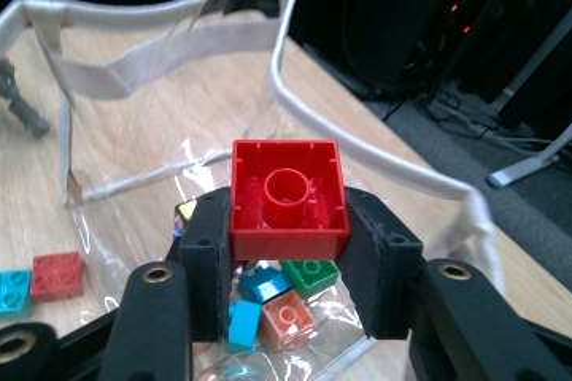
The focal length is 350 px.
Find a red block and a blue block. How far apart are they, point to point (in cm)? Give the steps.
Red block: pixel (57, 267), depth ≈ 26.2 cm
Blue block: pixel (3, 304), depth ≈ 23.6 cm
Gap in the image plane ≈ 3.0 cm
Depth gap = 26.2 - 23.6 = 2.6 cm
Straight-line distance = √(gap in the image plane² + depth gap²) = √(3.0² + 2.6²) = 4.0 cm
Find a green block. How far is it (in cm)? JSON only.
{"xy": [312, 273], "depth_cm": 26.8}
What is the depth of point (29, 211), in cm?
30.7
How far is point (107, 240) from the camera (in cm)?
30.3
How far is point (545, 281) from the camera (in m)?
0.364
